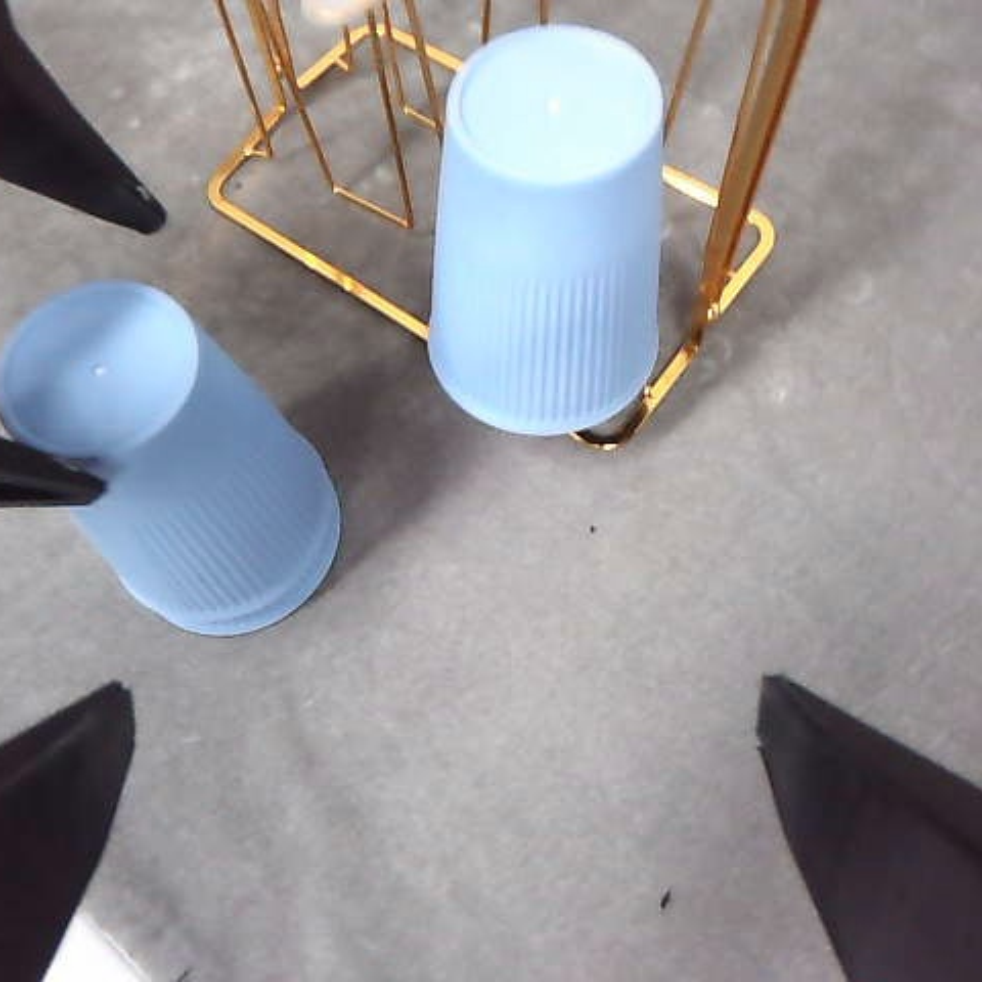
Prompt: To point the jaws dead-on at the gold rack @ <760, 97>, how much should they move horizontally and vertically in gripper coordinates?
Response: right 8.7 cm, up 8.0 cm

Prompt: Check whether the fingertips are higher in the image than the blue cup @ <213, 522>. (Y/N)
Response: N

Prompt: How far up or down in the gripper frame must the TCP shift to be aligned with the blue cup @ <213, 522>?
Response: down 3.8 cm

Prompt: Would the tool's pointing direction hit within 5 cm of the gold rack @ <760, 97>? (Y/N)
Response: N

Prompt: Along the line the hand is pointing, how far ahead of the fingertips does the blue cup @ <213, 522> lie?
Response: 15.2 cm

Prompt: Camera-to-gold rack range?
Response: 25.9 cm

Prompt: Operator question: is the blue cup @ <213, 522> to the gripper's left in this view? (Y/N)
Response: Y

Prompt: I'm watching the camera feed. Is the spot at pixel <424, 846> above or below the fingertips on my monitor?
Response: below

